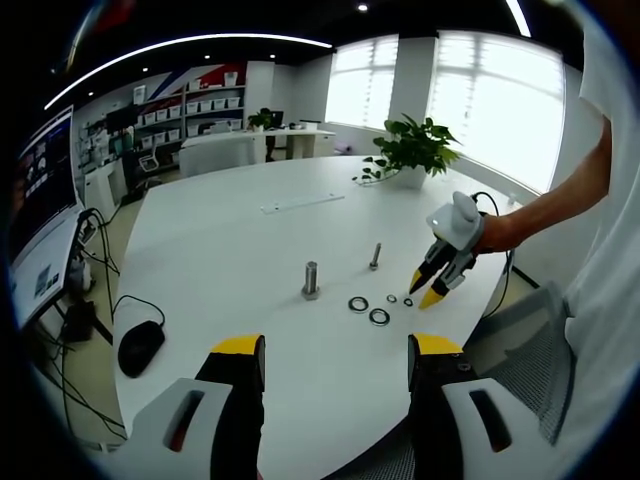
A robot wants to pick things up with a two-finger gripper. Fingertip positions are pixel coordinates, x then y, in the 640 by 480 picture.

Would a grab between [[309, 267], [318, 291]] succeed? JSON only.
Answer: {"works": true}

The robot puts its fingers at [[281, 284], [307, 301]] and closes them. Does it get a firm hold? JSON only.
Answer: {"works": false, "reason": "misses"}

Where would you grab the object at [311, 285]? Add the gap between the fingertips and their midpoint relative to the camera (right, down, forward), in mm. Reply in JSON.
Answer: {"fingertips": [[302, 273], [322, 281]], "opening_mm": 37, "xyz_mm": [-34, 55, 349]}

